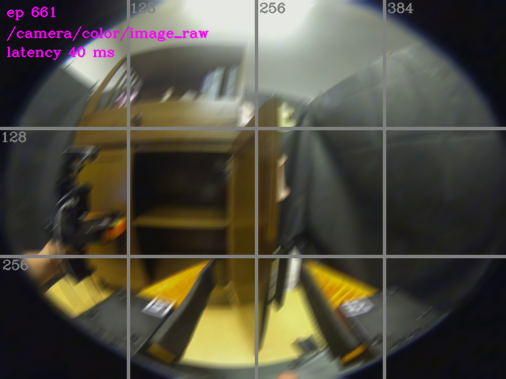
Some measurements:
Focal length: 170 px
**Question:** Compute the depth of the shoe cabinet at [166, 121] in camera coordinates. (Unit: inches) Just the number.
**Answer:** 14.6

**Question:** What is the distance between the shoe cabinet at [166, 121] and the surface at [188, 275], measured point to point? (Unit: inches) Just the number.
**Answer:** 16.6

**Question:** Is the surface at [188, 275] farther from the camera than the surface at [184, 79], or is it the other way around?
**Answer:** surface at [184, 79]

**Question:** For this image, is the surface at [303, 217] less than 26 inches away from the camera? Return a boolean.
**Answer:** false

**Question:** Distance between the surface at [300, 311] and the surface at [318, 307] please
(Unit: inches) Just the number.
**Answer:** 22.0

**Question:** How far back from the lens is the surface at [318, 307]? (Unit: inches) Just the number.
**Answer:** 2.9

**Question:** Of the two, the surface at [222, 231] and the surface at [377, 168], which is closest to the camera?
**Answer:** surface at [377, 168]

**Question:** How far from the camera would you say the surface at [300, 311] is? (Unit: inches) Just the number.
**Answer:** 17.1

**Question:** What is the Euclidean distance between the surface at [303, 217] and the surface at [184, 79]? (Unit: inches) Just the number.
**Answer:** 47.6

